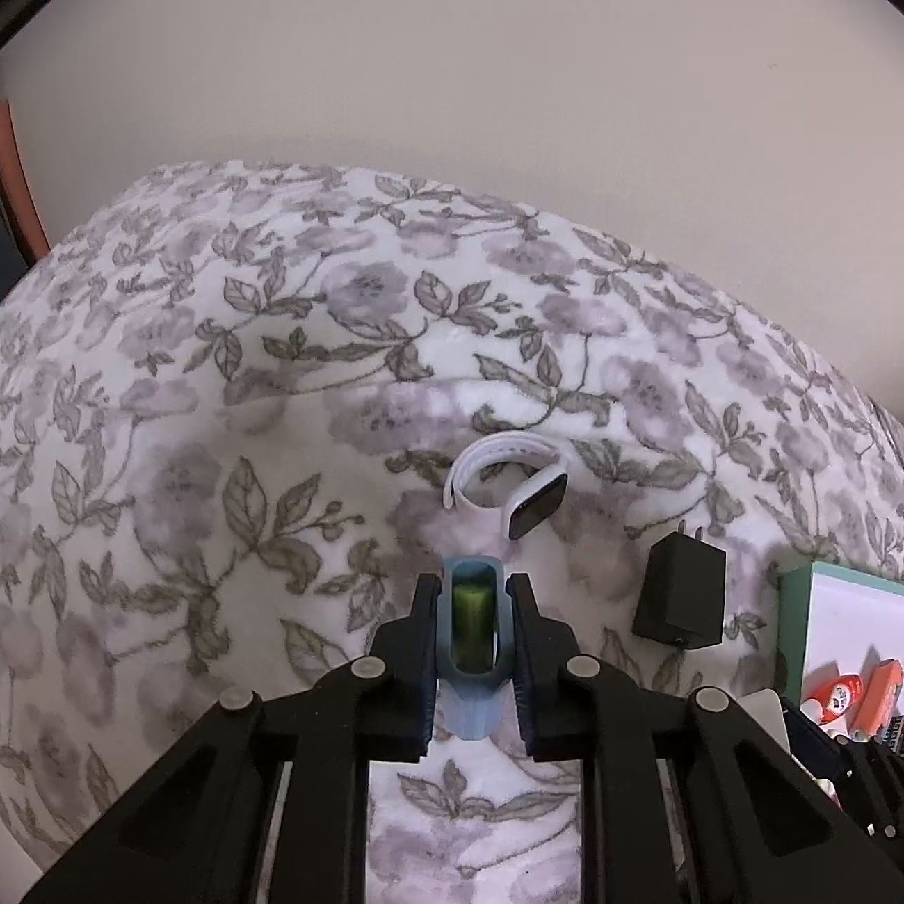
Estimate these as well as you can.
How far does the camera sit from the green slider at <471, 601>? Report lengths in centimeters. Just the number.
10.8
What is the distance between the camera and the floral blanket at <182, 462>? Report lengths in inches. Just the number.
8.0
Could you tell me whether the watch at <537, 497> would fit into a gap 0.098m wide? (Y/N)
Y.
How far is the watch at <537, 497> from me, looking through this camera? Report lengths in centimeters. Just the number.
19.3
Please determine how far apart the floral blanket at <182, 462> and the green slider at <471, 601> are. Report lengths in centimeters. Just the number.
19.4
